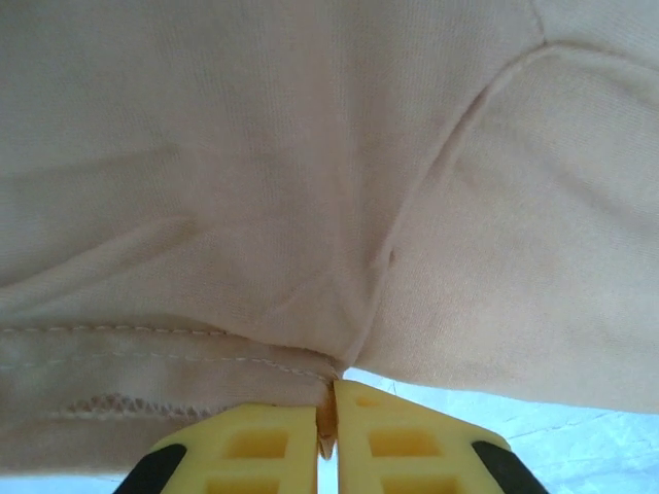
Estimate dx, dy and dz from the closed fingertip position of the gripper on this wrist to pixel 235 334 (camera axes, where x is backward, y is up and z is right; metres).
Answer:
(-0.001, 0.015, -0.021)

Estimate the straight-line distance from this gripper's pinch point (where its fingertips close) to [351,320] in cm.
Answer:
1.9

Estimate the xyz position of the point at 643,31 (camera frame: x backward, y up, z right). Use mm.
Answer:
(-73, 40, 58)

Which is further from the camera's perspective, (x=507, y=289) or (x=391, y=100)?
(x=507, y=289)

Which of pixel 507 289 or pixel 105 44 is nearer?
pixel 105 44

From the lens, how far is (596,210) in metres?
0.093

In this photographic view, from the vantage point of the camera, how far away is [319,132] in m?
0.076

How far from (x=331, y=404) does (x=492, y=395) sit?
0.211ft

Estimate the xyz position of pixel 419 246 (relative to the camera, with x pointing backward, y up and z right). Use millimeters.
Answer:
(-92, 0, 22)

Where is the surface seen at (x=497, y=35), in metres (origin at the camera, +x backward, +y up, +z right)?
(-0.069, 0.037, 0.030)

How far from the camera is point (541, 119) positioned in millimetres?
79

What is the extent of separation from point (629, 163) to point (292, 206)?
74mm

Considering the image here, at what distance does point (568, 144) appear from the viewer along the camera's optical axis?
0.272 ft

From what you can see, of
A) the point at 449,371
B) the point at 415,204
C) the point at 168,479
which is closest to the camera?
the point at 168,479

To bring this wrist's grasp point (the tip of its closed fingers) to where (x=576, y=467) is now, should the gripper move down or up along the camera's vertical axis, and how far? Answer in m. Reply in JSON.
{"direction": "down", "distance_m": 0.052}

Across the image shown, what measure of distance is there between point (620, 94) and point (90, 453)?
0.131 metres

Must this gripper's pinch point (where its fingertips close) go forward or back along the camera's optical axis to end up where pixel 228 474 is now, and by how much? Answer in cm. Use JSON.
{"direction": "back", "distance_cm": 3.5}

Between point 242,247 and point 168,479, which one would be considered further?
point 242,247

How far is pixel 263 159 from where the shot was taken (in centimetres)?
7.8

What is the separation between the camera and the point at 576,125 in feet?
0.264

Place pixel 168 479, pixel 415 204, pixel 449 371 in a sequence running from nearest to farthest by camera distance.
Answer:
pixel 168 479
pixel 415 204
pixel 449 371

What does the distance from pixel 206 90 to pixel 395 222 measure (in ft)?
0.147

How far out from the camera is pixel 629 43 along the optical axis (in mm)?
74

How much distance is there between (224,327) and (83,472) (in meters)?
0.042

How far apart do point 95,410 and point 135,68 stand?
7.0 centimetres

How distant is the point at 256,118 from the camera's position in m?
0.072

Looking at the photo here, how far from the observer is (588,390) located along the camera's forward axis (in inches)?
5.18
